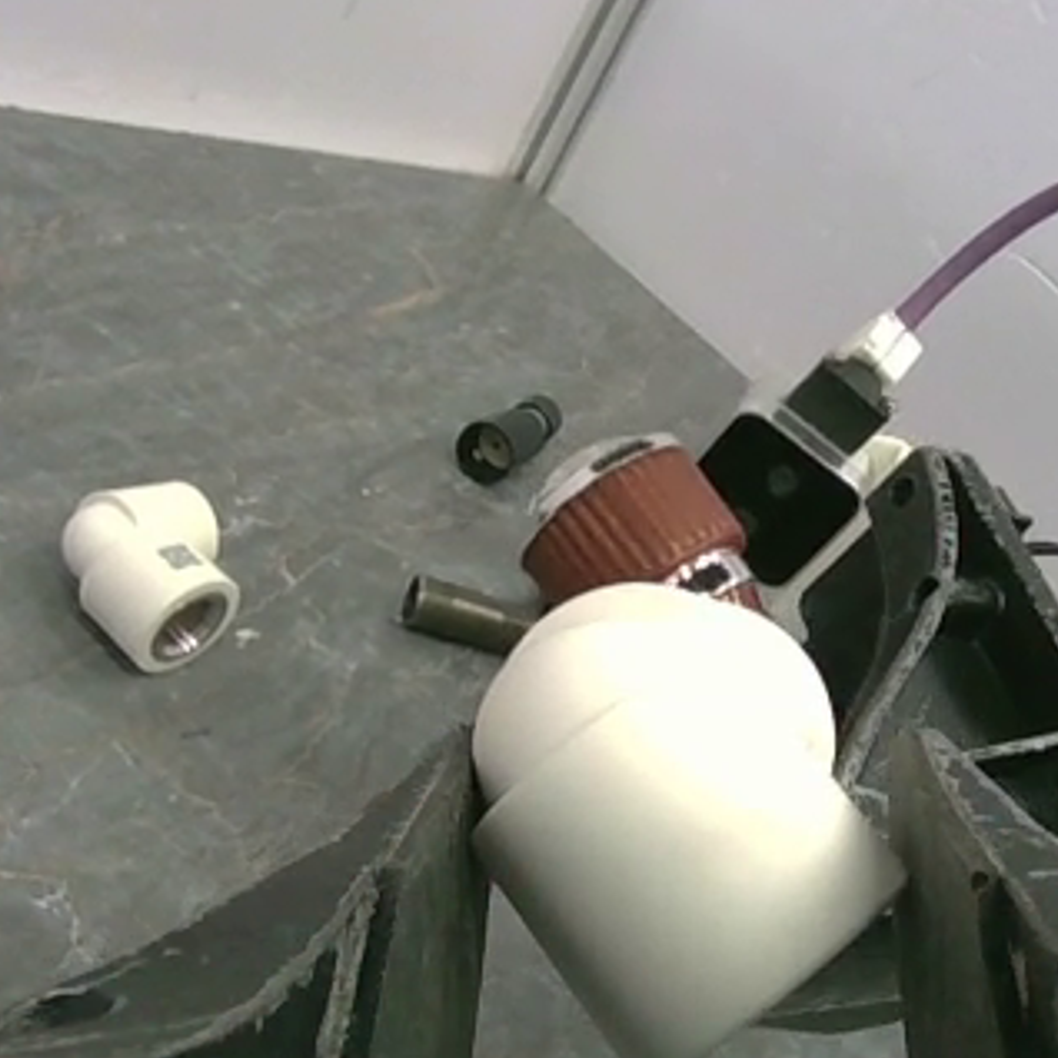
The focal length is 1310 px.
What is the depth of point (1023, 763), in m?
0.25
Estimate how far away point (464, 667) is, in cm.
48.8
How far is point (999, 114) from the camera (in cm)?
81.2
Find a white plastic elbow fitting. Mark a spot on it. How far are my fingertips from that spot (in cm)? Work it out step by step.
Where the fingertips would meet: pixel (700, 763), depth: about 14.9 cm
White plastic elbow fitting: pixel (647, 763), depth: about 13.0 cm
Ahead = object depth - fingertip depth = 13.0 - 14.9 = -1.9 cm
Right of the fingertips: about -0.5 cm
Down from the fingertips: about -0.2 cm
Distance = sqrt(ahead^2 + right^2 + down^2) = sqrt((-1.9)^2 + (-0.5)^2 + (-0.2)^2) = 2.0 cm
